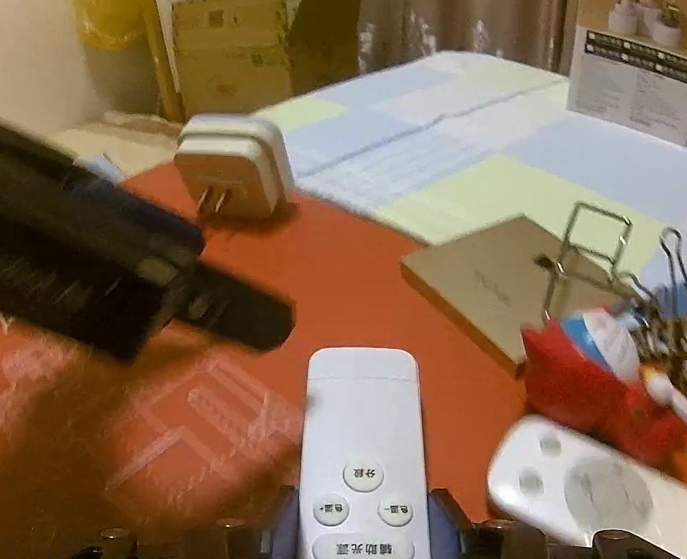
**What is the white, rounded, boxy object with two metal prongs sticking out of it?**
It is a plug adapter.

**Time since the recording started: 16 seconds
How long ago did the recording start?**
The recording started 16 seconds ago.

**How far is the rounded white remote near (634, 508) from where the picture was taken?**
The depth of the rounded white remote near (634, 508) is 135 millimeters.

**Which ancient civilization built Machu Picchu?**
Machu Picchu was built by the Inca.

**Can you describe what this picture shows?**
A cluttered red surface holds white remotes, a plug adapter, a flat brown box, a soft toy and metal clips, with a patterned cloth in pale blue, green and white behind them.

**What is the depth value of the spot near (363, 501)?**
The range from the camera to the spot near (363, 501) is 127 millimeters.

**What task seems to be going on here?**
Handling a remote control

